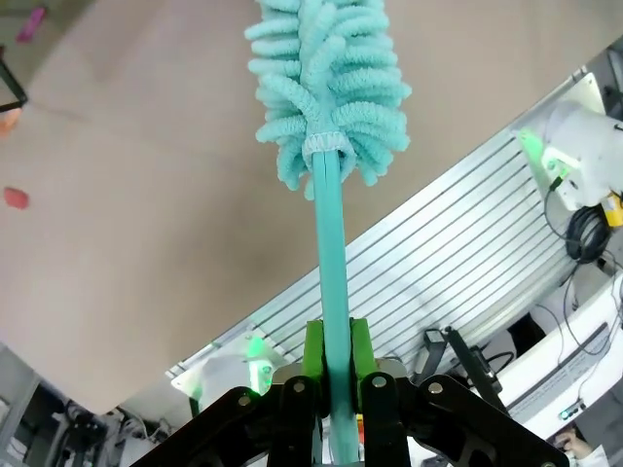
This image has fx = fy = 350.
### Which is nearer in depth, the surface at (250, 97) or the surface at (258, 330)? Tell me briefly.
Going with the surface at (250, 97).

### What depth does the camera see the surface at (172, 287) at? Report lengths in millimetres. Tell me briefly.
Roughly 421 mm.

### Tell me the distance from the viewpoint to the surface at (604, 104). Report lengths in millimetres. Tell me briefly.
It's 511 mm away.

### Is the distance from the camera to the surface at (276, 94) greater than the distance to the surface at (167, 365)?
No

### What distance separates the surface at (141, 278) from the camera? Report lengths in millimetres. Tell me briefly.
The surface at (141, 278) sits about 411 mm away.

### What's the spatial distance between the surface at (167, 365) and the surface at (172, 287)? Report lengths in millimetres. Tell me briefly.
Straight line: 147 mm.

